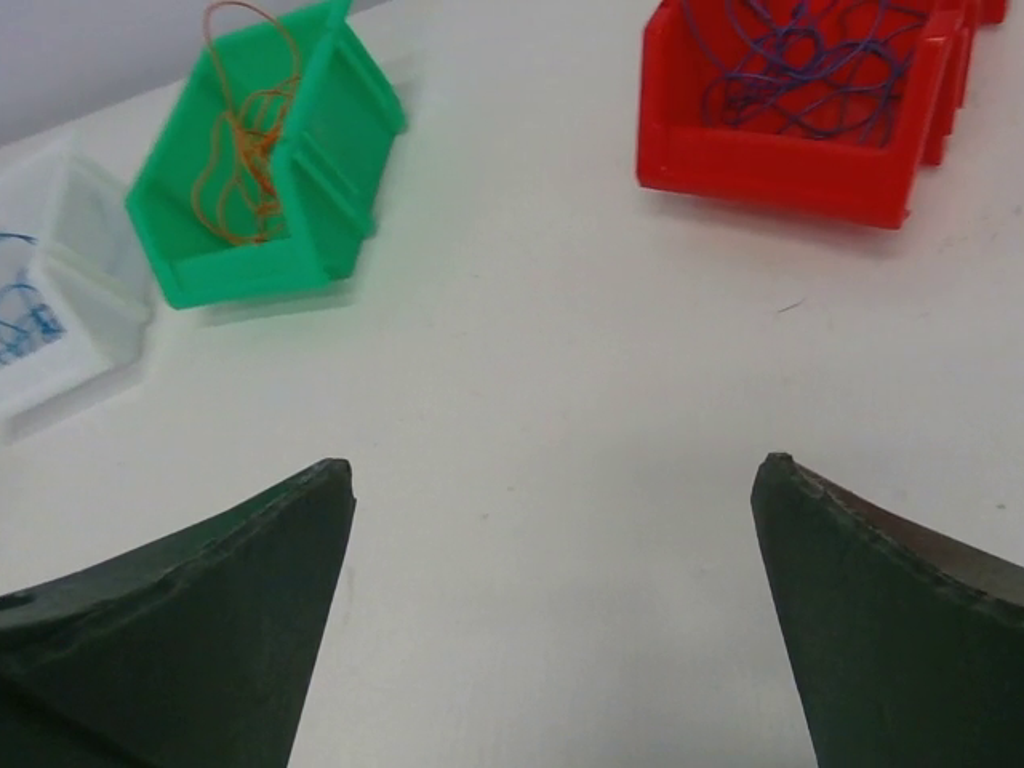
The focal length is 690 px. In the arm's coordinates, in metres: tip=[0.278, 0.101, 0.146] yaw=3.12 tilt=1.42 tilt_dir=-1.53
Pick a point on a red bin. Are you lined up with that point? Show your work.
Red bin: at (776, 160)
Spot straight below the gripper: (697, 604)
Offset right in the image ≈ 0.062 m
Offset up in the image ≈ 0.162 m
Image right, in the arm's axes = (cos(yaw), sin(yaw)) = (cos(3.12), sin(3.12)) = (-1.000, 0.022)
Image up, in the arm's axes = (-sin(yaw), cos(yaw)) = (-0.022, -1.000)
Move = offset right × image right + offset up × image up = 0.062 × (-1.000, 0.022) + 0.162 × (-0.022, -1.000) = (-0.066, -0.161) m
New position = tip + move = (0.278, 0.101) + (-0.066, -0.161) = (0.212, -0.060) m
Distance to move = √((-0.066)² + (-0.161)²) = 0.174 m
Lined up (within 0.02 m)? 0.174 ≥ 0.02, so no
